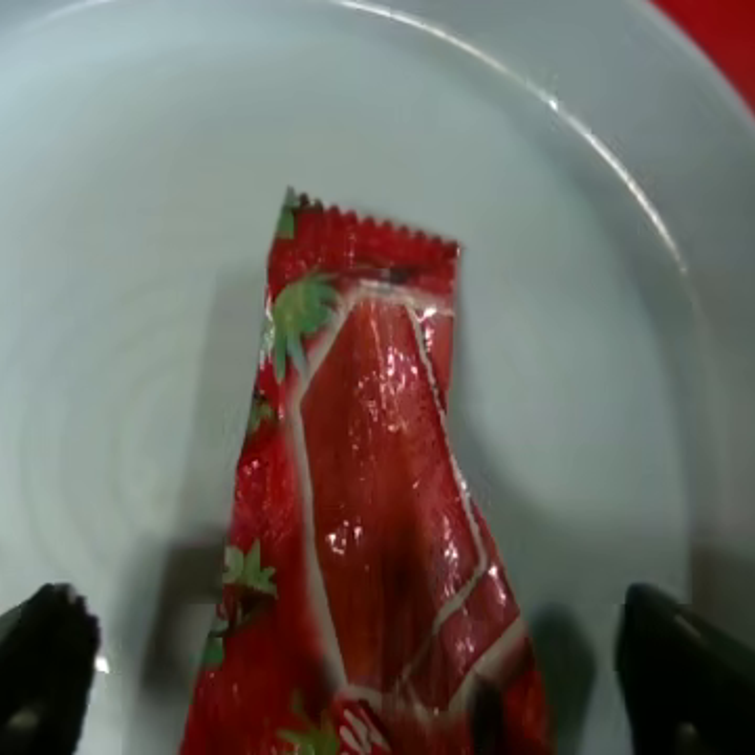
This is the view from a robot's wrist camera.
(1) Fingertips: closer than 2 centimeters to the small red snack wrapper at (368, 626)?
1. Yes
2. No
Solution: 1. Yes
